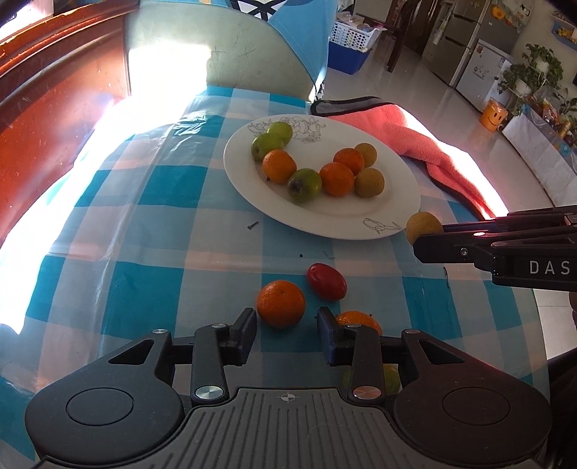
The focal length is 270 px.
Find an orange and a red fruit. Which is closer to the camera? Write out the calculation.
Orange: pixel (281, 304), depth: about 15.0 cm
Red fruit: pixel (326, 281), depth: about 18.0 cm
Compare the depths: 15.0 < 18.0
Closer: orange
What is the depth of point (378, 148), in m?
0.304
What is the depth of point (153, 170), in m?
0.234
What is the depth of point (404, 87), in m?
1.645
